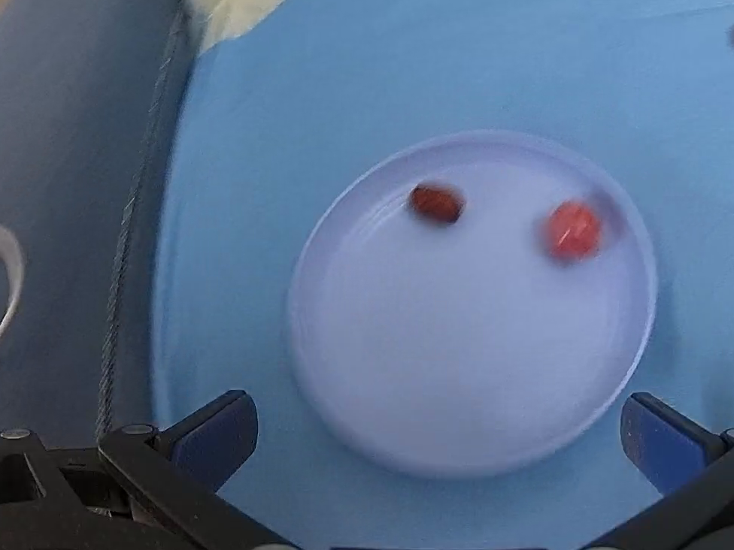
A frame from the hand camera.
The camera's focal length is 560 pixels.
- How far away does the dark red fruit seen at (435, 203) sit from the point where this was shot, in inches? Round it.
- approx. 13 inches
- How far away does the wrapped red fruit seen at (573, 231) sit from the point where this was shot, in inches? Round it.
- approx. 11 inches
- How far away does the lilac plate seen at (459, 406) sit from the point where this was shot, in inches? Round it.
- approx. 11 inches
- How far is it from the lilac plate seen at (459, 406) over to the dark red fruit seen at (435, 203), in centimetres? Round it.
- approx. 12 centimetres
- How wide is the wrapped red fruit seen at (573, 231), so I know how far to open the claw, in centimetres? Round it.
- approx. 3 centimetres
